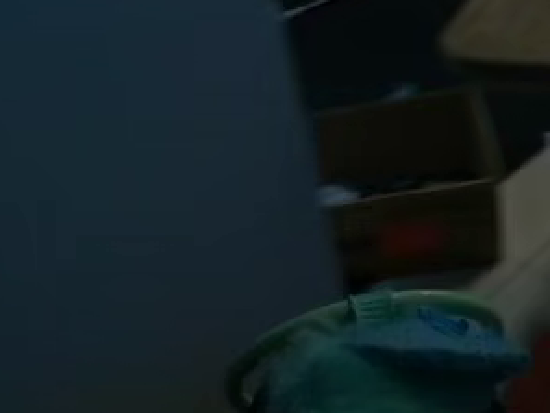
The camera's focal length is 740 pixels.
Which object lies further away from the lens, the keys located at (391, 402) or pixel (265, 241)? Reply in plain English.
That's pixel (265, 241).

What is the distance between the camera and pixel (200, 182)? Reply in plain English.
Estimated at 34.4 cm.

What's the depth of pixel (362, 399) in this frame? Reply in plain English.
Estimated at 8.3 cm.

